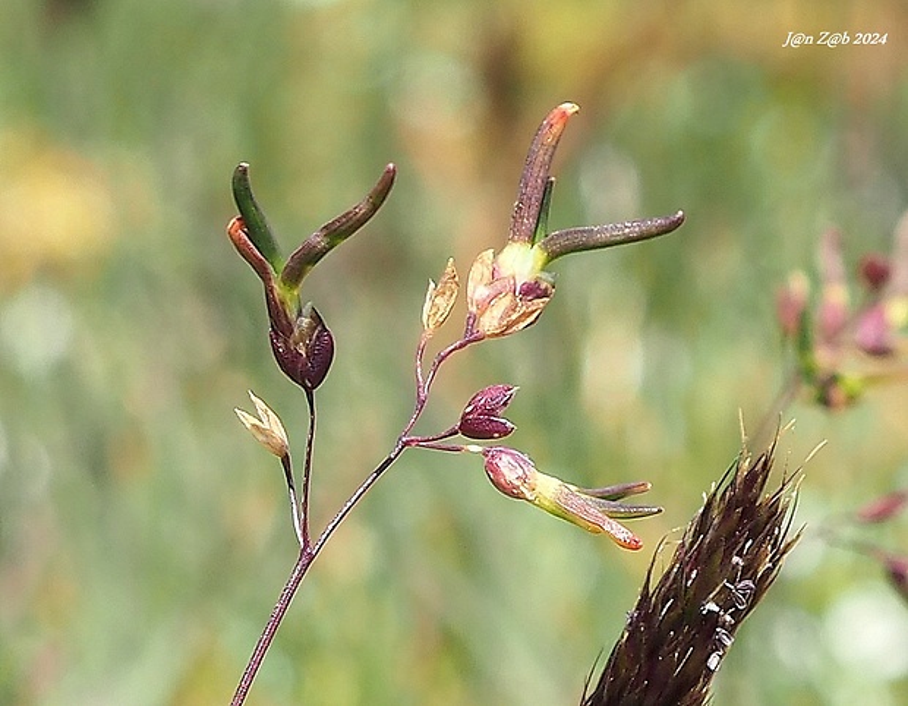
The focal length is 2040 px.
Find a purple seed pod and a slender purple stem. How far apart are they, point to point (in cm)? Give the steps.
Purple seed pod: at (305, 349), depth ~ 11.1 cm
Slender purple stem: at (350, 501), depth ~ 10.4 cm
Difference in the image plane ~ 0.8 cm
Depth difference = 11.1 - 10.4 = 0.7 cm
Total distance = sqrt(difference in the image plane**2 + depth difference**2) = sqrt(0.8**2 + 0.7**2) = 1.1 cm
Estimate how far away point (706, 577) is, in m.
0.11
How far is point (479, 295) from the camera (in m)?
0.11
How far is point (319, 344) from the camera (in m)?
0.11
